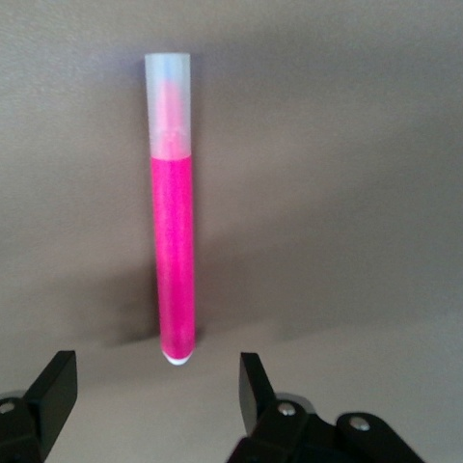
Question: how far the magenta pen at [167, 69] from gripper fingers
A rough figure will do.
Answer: About 12 centimetres

